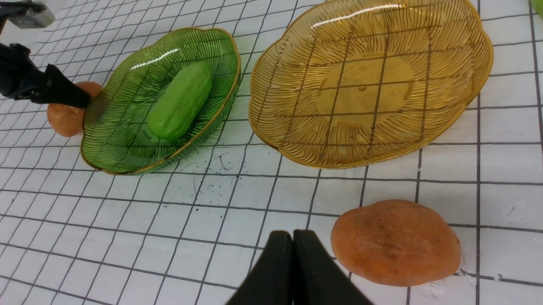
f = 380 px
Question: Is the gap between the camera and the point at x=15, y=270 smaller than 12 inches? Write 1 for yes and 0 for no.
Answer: 0

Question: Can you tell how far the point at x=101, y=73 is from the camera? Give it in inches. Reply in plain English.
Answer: The depth is 26.9 inches.

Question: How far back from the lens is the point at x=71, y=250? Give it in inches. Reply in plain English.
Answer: About 18.7 inches from the camera.

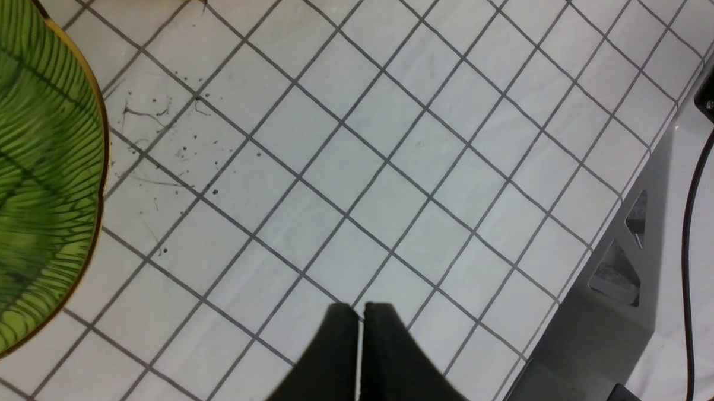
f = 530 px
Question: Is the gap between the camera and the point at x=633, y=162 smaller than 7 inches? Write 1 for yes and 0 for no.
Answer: 0

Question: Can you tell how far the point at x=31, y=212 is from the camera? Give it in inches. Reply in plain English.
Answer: The depth is 11.7 inches.

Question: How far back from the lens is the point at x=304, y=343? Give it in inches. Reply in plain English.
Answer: About 13.3 inches from the camera.

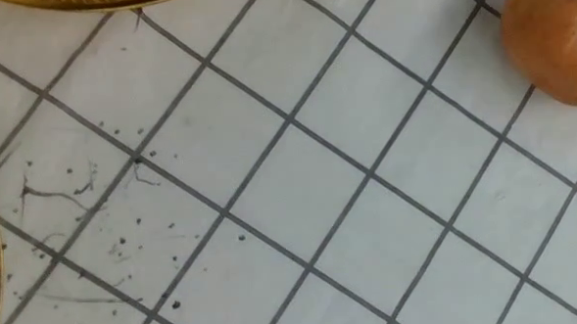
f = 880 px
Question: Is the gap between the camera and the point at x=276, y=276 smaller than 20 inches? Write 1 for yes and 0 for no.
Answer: 1

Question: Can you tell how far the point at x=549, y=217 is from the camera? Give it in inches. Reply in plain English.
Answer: The depth is 14.8 inches.

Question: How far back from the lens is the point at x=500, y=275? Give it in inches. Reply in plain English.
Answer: About 14.4 inches from the camera.

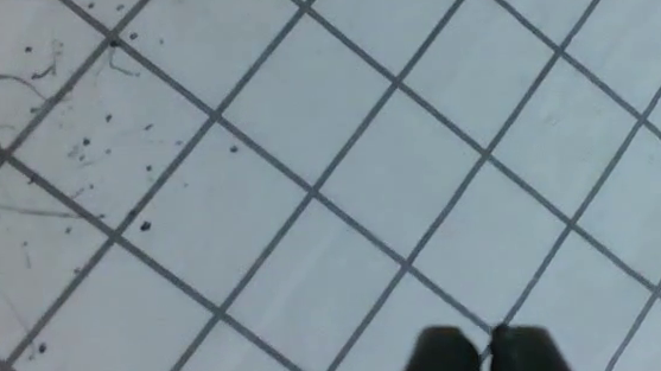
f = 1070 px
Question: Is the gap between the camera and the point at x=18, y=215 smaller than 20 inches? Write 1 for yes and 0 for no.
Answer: 1

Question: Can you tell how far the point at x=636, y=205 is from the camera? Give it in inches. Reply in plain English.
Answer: The depth is 14.9 inches.

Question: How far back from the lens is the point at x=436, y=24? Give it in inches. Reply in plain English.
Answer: About 14.6 inches from the camera.

